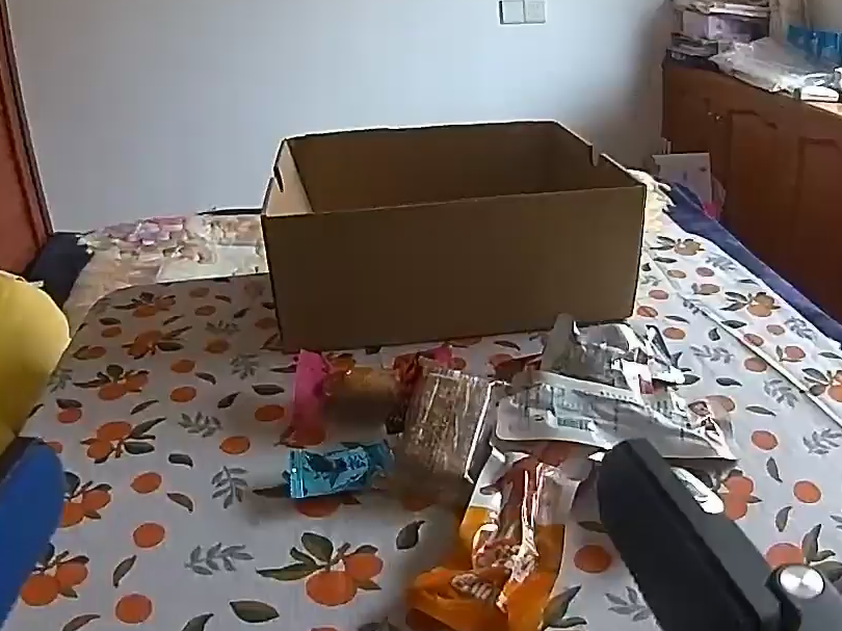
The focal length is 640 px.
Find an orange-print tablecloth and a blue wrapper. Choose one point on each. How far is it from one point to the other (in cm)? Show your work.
Orange-print tablecloth: pixel (173, 571), depth ≈ 31.8 cm
Blue wrapper: pixel (339, 472), depth ≈ 36.9 cm
Gap across the image ≈ 10.3 cm
Depth gap = 36.9 − 31.8 = 5.1 cm
Total distance = √(gap across the image² + depth gap²) = √(10.3² + 5.1²) = 11.5 cm
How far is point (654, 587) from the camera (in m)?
0.081
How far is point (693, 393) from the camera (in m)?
0.410
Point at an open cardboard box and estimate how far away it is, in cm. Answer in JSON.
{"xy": [453, 238], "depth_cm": 47.2}
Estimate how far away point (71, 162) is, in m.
2.249
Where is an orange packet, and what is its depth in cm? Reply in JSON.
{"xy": [495, 571], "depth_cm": 28.1}
